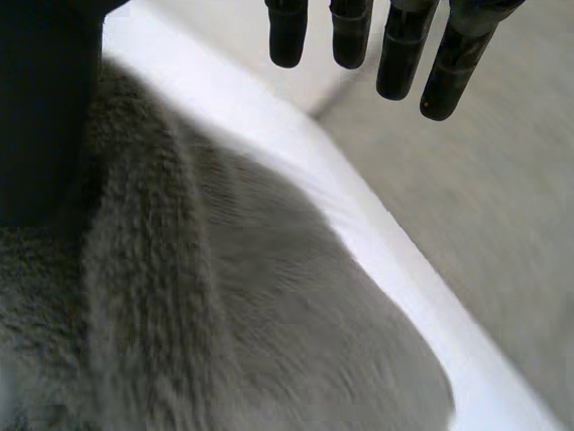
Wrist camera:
> In this picture, how far from the camera is the point at [220, 74]?
[A] 22.9 inches
[B] 12.2 inches
A
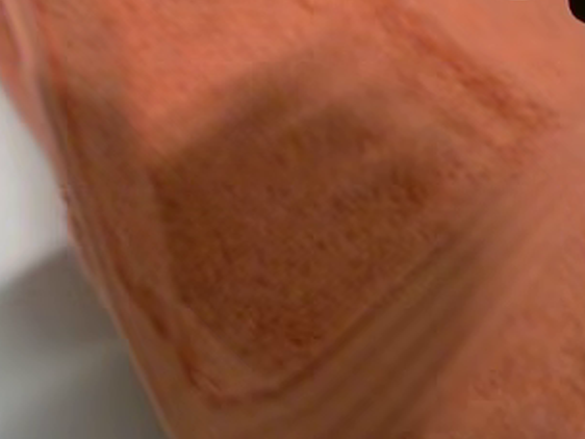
> In this picture, how far from the camera is the point at [201, 409]?
[A] 10.3 inches
[B] 16.7 inches
[C] 6.4 inches
[D] 27.1 inches
C
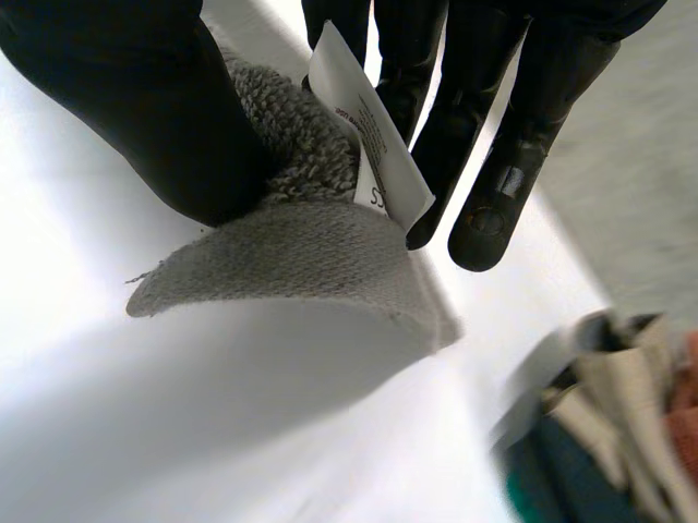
> In this picture, how far from the camera is the point at [685, 138]?
[A] 15.3 inches
[B] 21.7 inches
B
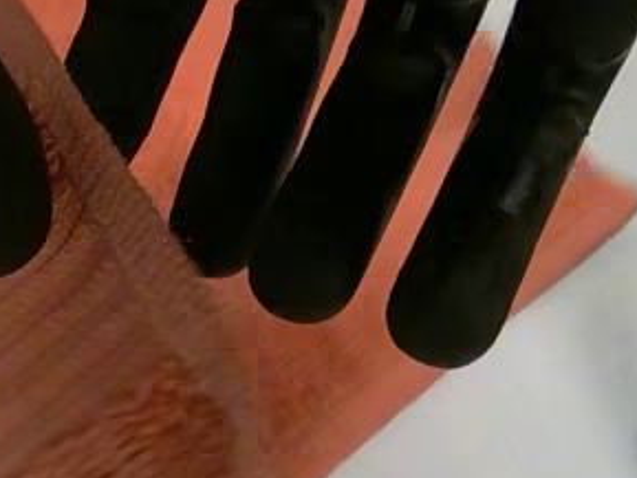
> In this picture, how far from the camera is the point at [510, 386]?
[A] 4.8 inches
[B] 7.5 inches
[C] 11.5 inches
C
